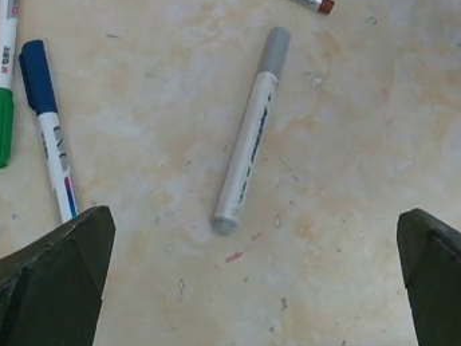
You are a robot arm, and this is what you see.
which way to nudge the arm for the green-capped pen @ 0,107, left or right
Left

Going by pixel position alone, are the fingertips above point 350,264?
Yes

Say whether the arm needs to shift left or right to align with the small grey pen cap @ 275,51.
Right

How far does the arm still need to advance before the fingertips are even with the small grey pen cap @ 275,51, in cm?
Roughly 16.0 cm

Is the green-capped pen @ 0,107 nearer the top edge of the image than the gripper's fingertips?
Yes

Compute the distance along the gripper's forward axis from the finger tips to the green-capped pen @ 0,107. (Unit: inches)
Roughly 4.2 in

